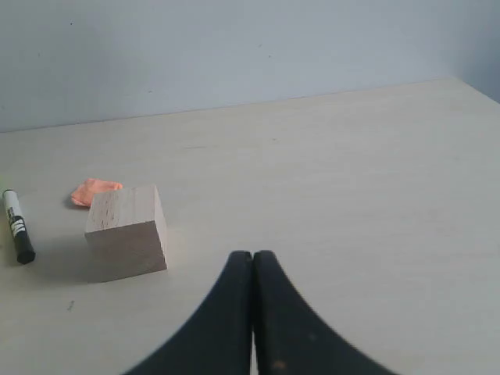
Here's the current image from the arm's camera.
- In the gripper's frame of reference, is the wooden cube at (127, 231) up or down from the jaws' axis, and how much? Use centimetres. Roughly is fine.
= 9 down
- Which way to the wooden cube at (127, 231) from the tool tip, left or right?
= left
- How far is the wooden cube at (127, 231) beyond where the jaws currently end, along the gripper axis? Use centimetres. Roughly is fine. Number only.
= 19
